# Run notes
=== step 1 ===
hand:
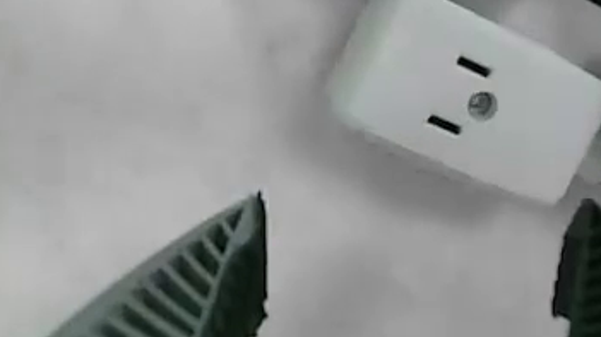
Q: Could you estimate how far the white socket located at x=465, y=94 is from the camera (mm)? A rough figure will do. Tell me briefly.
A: The white socket located at x=465, y=94 sits about 150 millimeters away.
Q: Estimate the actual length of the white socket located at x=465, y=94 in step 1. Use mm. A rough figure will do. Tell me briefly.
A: That's around 52 millimeters.
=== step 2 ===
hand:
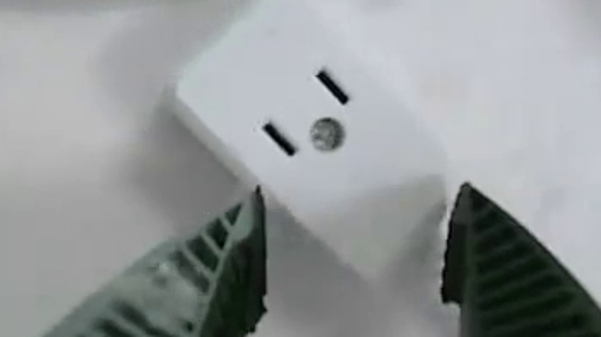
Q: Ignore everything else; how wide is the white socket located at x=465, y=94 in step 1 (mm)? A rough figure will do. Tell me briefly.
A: The white socket located at x=465, y=94 in step 1: about 29 millimeters.
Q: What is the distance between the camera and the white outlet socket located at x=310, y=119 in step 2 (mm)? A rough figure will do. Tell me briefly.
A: Roughly 134 millimeters.
